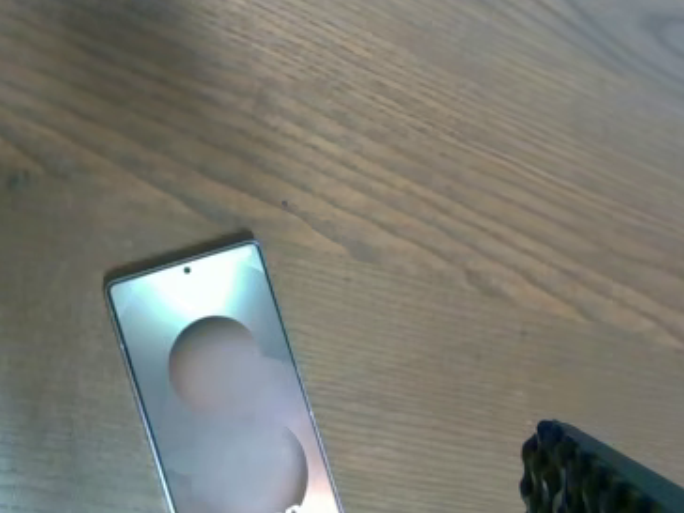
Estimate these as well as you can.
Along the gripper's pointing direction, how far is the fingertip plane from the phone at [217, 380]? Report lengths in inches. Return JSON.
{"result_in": 6.1}
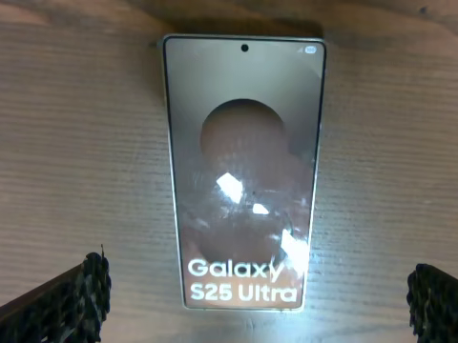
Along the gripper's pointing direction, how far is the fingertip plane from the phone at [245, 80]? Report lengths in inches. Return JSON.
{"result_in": 3.2}
